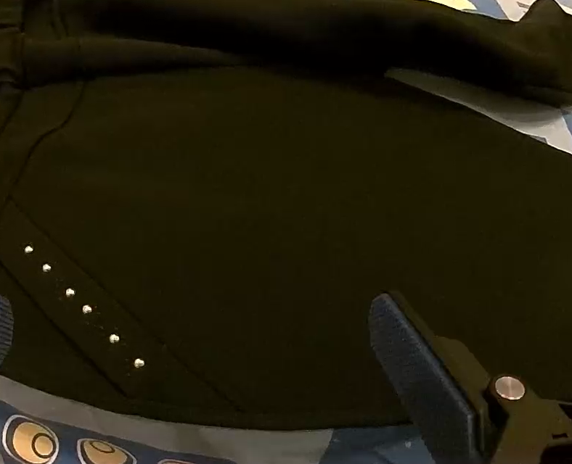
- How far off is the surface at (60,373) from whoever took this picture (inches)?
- 7.0 in
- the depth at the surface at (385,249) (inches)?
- 9.4 in
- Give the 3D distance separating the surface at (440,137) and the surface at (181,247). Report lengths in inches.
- 7.5 in
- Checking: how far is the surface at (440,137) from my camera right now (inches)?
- 11.4 in
